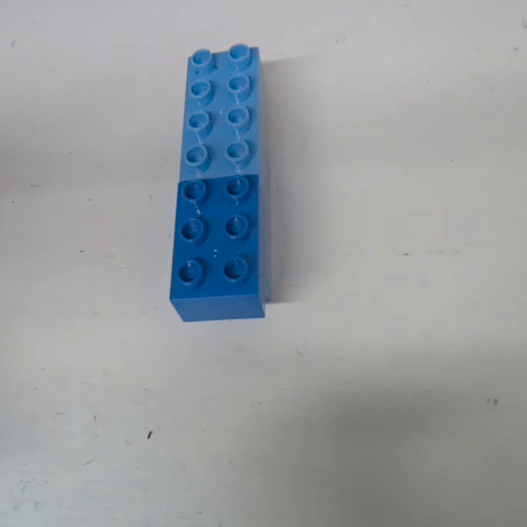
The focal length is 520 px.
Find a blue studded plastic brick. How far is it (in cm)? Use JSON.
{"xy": [222, 89], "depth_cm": 19.7}
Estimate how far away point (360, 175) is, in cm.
20.4
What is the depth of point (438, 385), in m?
0.178
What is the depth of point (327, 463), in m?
0.178
